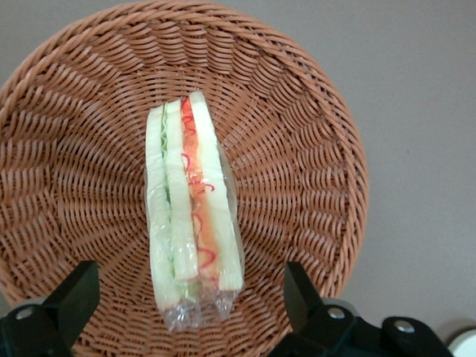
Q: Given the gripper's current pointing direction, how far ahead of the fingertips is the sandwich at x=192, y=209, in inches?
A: 0.9
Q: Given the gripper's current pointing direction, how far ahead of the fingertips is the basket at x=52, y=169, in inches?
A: 4.6
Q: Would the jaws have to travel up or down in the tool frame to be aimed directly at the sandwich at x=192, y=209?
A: up
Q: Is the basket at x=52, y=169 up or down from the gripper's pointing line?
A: up
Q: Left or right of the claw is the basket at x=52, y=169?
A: left
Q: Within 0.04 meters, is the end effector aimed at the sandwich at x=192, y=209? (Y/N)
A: Y
